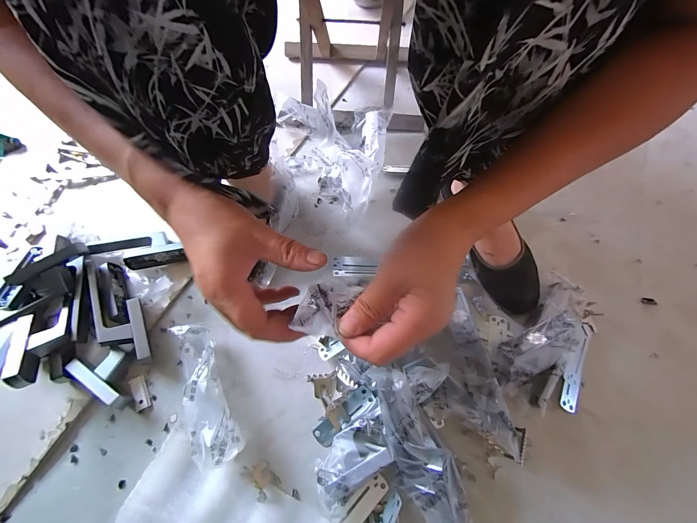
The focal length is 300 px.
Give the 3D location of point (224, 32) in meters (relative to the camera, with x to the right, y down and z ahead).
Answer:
(-0.085, -0.158, 0.204)

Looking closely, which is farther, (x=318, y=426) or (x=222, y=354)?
(x=222, y=354)

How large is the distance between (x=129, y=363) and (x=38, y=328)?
0.404 ft

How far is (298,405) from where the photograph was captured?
0.41 meters

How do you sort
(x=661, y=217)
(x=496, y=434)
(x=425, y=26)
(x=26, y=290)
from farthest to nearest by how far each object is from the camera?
(x=661, y=217)
(x=26, y=290)
(x=496, y=434)
(x=425, y=26)

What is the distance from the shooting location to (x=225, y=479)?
1.222 ft

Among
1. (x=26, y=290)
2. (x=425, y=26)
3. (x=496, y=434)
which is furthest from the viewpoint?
(x=26, y=290)

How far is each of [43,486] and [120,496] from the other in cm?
10.1

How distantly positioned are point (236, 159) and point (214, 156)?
2.3 centimetres

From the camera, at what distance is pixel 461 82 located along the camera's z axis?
17.7cm

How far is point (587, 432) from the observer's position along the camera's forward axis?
0.40 metres

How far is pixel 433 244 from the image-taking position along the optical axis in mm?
212

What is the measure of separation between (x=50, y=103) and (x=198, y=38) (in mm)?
136

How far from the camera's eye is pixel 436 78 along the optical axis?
24.2 cm

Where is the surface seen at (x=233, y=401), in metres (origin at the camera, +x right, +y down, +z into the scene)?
(-0.158, 0.193, 0.406)

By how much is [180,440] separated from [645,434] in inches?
24.37

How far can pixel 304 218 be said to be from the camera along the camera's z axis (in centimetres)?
54.1

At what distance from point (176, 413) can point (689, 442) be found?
0.69 m

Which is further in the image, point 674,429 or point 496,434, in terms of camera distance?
point 674,429

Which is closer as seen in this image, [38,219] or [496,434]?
[496,434]

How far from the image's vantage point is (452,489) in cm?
32.0

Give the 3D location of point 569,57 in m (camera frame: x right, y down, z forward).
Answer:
(0.143, -0.132, 0.191)

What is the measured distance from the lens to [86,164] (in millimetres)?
588
